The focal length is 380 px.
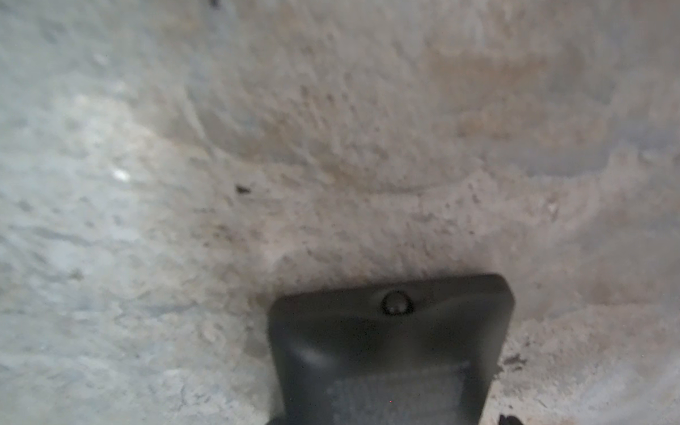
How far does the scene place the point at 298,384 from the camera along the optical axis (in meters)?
0.073

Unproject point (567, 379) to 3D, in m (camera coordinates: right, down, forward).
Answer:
(0.064, 0.044, 0.098)

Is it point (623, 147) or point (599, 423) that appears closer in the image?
point (623, 147)

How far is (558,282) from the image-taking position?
7.6 centimetres

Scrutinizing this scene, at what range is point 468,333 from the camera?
70 millimetres

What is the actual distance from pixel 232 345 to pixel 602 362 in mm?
95

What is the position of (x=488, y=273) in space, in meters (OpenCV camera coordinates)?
(0.030, 0.011, 0.072)

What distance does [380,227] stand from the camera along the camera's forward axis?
0.213 feet

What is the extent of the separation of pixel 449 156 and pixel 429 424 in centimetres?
5.7

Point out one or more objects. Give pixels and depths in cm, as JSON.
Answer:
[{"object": "black remote control", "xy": [393, 358], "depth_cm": 7.0}]

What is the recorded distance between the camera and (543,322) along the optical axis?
0.083 metres

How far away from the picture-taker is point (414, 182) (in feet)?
0.199

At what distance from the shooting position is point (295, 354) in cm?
6.9

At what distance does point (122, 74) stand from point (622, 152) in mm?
75

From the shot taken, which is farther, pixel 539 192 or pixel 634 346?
pixel 634 346

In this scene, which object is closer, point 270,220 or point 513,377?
point 270,220

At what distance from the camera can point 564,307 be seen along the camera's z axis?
0.081 meters
